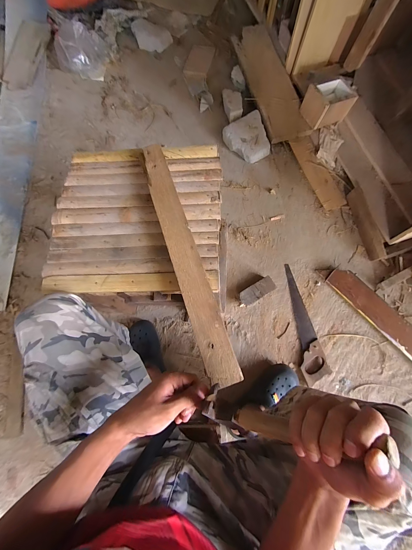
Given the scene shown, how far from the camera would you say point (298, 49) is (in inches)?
39.90

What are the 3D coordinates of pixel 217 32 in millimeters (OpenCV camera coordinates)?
(68, -1379, 1283)

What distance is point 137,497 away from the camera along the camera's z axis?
0.342 m

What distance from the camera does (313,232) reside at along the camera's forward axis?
91.4 cm

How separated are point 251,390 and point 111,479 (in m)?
0.498

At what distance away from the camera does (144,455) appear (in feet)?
1.274

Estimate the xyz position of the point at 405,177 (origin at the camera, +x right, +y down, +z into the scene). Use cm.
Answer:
(77.2, -37.8, 87.1)

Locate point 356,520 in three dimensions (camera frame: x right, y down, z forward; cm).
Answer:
(20.7, 33.7, 30.9)

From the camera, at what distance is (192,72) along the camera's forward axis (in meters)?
1.201

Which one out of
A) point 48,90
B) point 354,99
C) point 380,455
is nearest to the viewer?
point 380,455

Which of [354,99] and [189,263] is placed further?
[354,99]

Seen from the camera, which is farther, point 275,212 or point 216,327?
point 275,212

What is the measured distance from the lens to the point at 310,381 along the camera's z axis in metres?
0.745

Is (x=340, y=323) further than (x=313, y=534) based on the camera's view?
Yes

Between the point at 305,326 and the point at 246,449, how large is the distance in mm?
497

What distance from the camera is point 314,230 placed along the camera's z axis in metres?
0.917

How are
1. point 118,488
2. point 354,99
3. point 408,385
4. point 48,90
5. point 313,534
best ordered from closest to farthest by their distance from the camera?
1. point 313,534
2. point 118,488
3. point 408,385
4. point 354,99
5. point 48,90

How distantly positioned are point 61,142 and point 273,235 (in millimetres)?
1128

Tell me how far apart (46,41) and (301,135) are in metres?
1.561

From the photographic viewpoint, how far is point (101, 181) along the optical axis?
1.812 feet

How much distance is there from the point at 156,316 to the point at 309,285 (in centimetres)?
58.9

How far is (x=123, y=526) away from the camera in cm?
28.7

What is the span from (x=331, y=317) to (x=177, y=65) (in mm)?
1490
